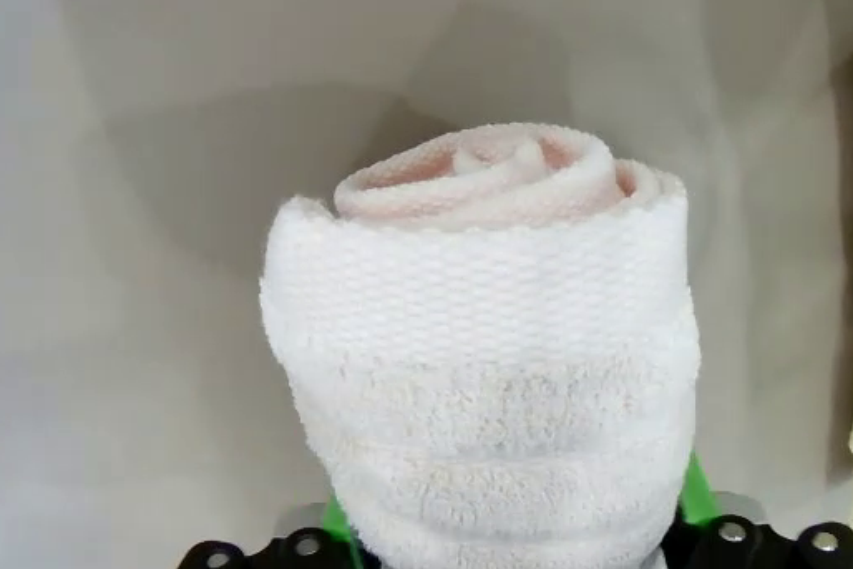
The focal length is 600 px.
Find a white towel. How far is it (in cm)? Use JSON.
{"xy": [482, 334], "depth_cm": 7.9}
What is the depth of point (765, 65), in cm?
14.8
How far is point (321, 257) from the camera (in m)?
0.080
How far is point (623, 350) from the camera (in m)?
0.084
